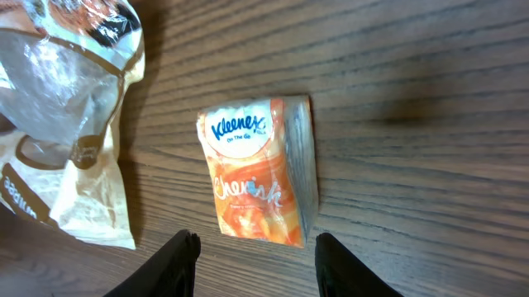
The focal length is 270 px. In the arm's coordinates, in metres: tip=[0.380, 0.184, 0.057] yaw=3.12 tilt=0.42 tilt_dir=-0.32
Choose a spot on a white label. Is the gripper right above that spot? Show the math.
White label: at (240, 127)
Where the gripper would land: (290, 202)
Error right in the image ≈ -0.025 m
Error up in the image ≈ 0.033 m
Image right, in the arm's axes = (cos(yaw), sin(yaw)) = (cos(3.12), sin(3.12)) = (-1.000, 0.022)
Image up, in the arm's axes = (-sin(yaw), cos(yaw)) = (-0.022, -1.000)
Move = error right × image right + error up × image up = -0.025 × (-1.000, 0.022) + 0.033 × (-0.022, -1.000) = (0.024, -0.034) m
New position = tip + move = (0.380, 0.184) + (0.024, -0.034) = (0.404, 0.150) m
Distance to move = √(0.024² + (-0.034)²) = 0.042 m
Lined up (within 0.02 m)? 0.042 ≥ 0.02, so no
